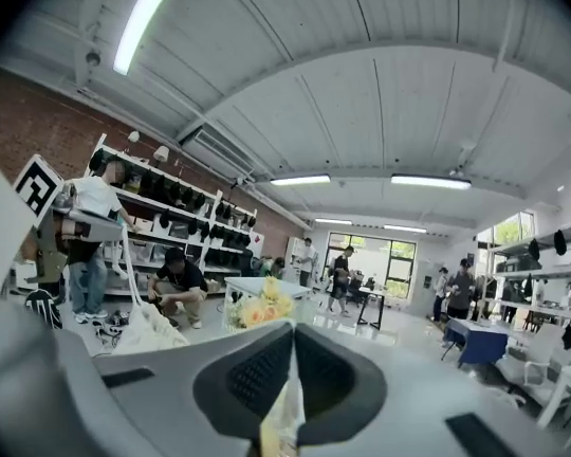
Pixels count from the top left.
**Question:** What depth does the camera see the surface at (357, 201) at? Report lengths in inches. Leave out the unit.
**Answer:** 158.3

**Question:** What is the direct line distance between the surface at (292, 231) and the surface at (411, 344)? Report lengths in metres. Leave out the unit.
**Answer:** 4.953

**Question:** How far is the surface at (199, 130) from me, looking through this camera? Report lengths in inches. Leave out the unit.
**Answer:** 88.4

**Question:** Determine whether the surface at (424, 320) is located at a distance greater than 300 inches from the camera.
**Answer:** no

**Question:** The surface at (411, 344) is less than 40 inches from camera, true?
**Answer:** no

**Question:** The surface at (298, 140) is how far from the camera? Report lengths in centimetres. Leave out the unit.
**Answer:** 243.6

